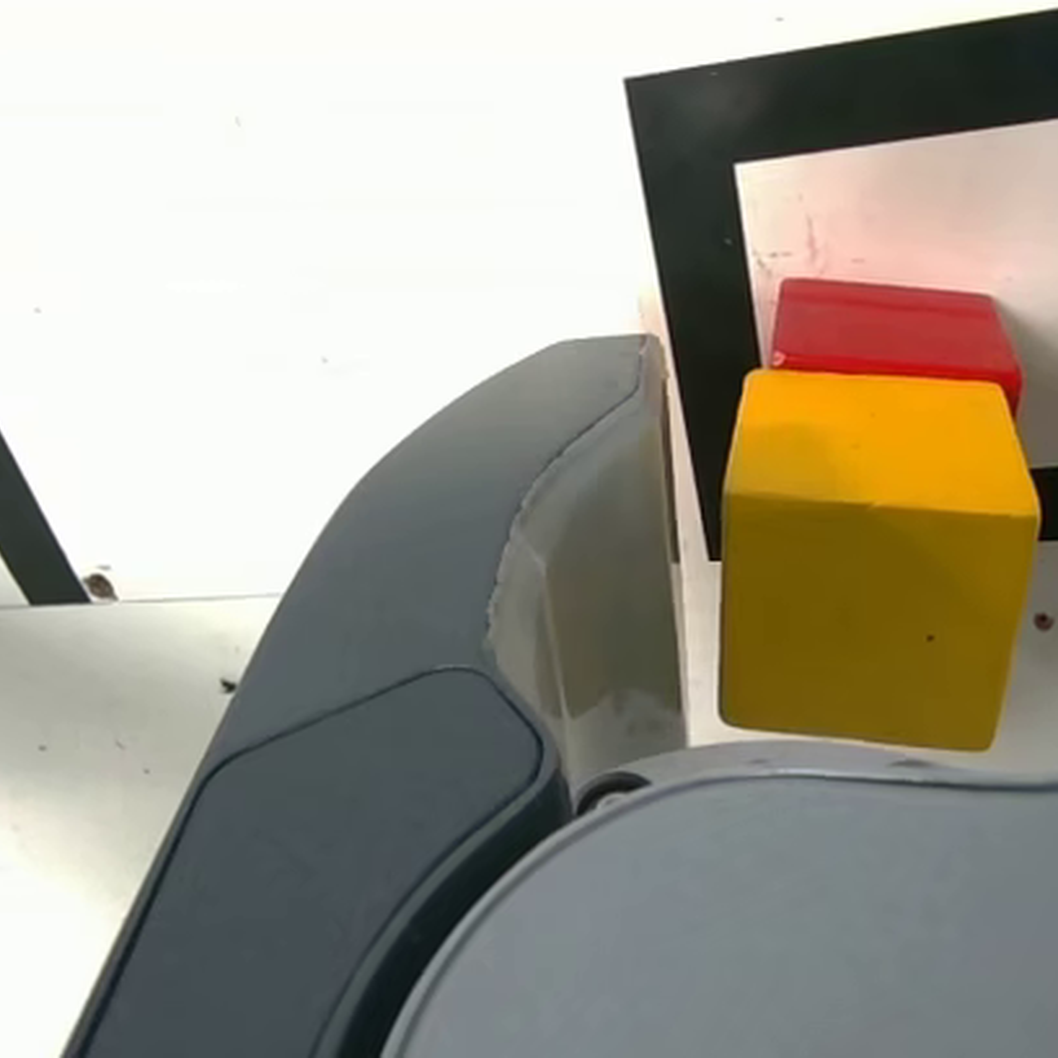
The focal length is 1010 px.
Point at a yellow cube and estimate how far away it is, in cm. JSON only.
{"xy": [880, 503], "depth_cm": 13.0}
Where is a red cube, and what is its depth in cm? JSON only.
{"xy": [834, 327], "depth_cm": 17.5}
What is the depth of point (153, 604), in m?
0.266
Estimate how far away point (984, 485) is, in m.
0.133
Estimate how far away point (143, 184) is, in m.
0.210
